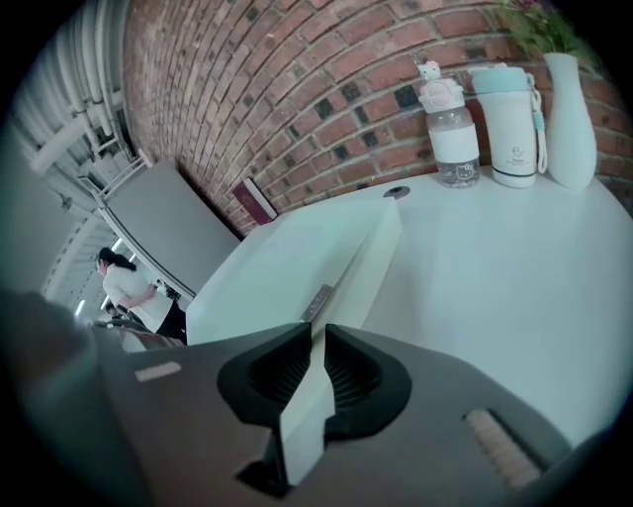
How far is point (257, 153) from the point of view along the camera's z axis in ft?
1.50

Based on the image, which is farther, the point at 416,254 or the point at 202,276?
the point at 202,276

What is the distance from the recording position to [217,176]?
0.66 meters

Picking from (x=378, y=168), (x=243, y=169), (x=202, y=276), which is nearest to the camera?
(x=378, y=168)

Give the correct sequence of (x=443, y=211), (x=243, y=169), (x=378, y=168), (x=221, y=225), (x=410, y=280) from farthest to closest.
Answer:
(x=221, y=225) → (x=243, y=169) → (x=378, y=168) → (x=443, y=211) → (x=410, y=280)

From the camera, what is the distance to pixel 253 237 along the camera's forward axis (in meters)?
0.66

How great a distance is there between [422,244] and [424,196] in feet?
0.39

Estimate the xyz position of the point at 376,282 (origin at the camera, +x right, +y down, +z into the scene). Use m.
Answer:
(0.064, 0.037, 0.157)

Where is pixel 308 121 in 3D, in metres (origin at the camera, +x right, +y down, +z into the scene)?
(-0.028, -0.328, 0.311)

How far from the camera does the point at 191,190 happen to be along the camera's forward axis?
0.76m

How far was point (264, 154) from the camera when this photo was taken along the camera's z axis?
450 mm

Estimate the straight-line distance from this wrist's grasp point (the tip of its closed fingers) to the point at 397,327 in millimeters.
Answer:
86

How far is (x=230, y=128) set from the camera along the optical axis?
40.0cm

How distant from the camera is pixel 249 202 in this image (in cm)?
62.3

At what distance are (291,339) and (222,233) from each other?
1.09 metres

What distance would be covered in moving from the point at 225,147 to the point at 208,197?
0.59 metres

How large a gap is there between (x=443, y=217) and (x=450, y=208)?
0.02m

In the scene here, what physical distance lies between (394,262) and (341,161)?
319 mm

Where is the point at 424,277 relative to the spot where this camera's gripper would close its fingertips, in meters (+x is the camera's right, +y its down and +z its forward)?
(0.122, -0.022, 0.034)

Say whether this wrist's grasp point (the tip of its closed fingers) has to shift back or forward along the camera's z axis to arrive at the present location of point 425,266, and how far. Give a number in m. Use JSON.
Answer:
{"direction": "forward", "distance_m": 0.042}

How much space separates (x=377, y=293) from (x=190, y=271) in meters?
1.06

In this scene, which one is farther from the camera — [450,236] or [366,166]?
[366,166]

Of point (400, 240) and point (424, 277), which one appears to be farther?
point (400, 240)

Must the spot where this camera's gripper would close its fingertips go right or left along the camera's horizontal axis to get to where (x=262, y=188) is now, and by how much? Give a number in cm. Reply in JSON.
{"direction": "left", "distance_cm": 23.5}

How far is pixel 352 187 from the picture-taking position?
0.41 metres

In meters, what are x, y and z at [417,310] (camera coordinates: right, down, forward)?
(0.096, 0.059, 0.123)

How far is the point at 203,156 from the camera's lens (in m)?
0.58
